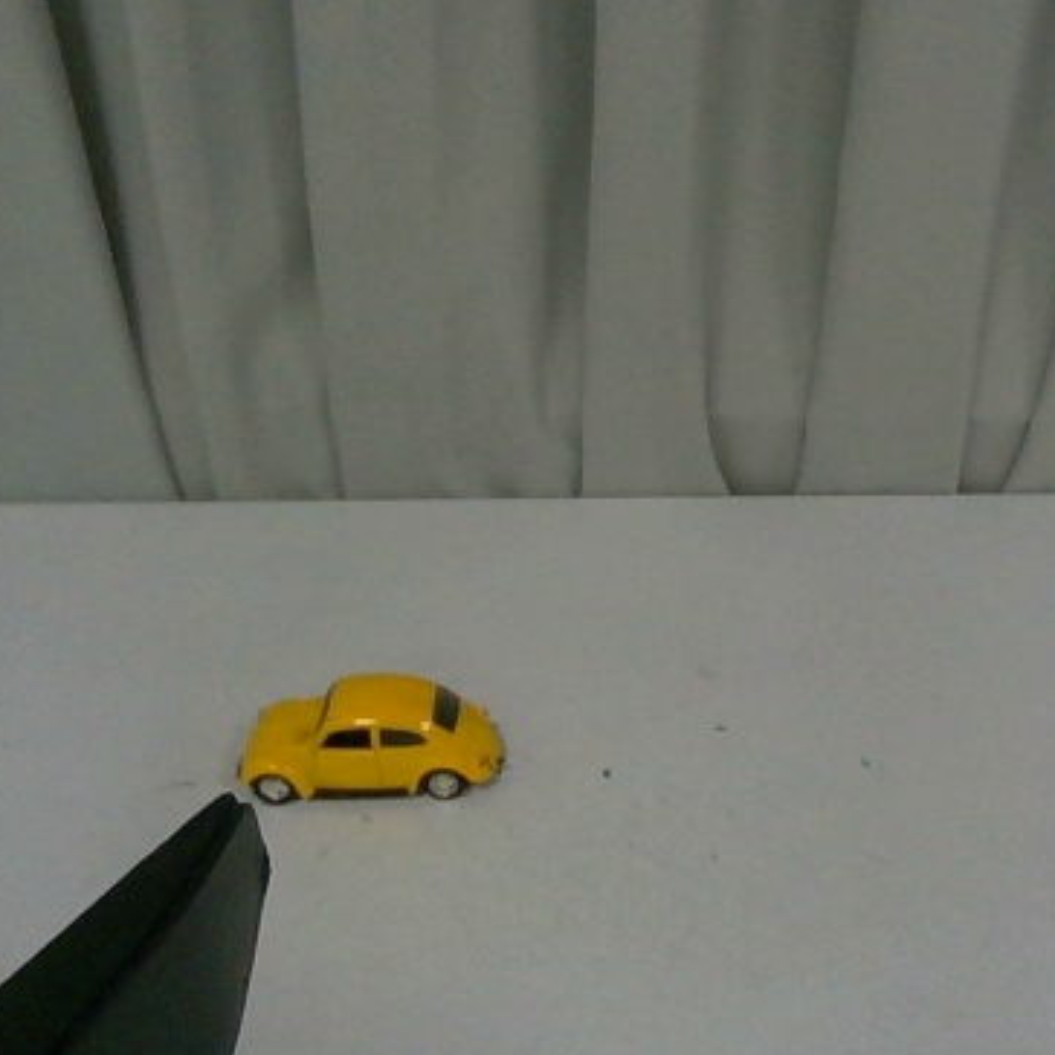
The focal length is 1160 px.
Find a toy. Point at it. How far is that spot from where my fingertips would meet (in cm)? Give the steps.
Where the fingertips would meet: pixel (674, 803), depth ≈ 10.0 cm
Toy: pixel (372, 734), depth ≈ 43.3 cm
Forward = object depth - fingertip depth = 43.3 - 10.0 = 33.3 cm
Right of the fingertips ≈ -8.7 cm
Down from the fingertips ≈ 4.9 cm
Total distance = √(forward² + right² + down²) = √(33.3² + (-8.7)² + 4.9²) = 34.8 cm
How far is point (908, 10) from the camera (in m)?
0.51
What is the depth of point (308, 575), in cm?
62.3
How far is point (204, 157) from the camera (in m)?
0.56
